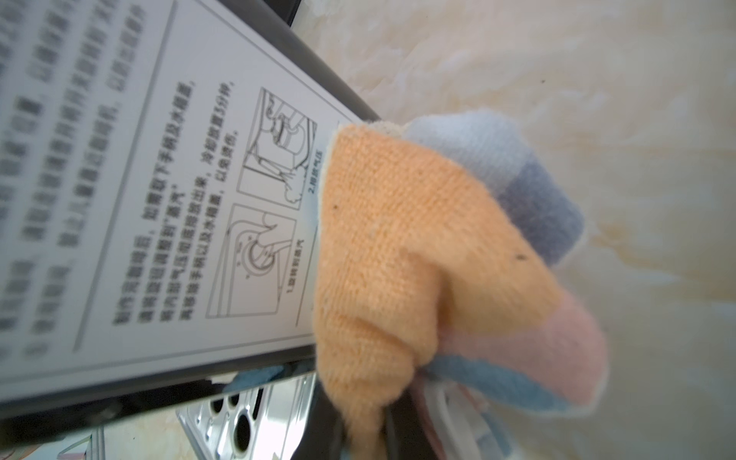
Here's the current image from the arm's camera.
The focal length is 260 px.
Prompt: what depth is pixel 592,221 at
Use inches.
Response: 3.8

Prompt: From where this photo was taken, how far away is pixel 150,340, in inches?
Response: 2.4

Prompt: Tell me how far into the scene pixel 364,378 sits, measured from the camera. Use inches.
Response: 2.5

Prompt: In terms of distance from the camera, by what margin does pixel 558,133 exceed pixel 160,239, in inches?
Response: 2.0

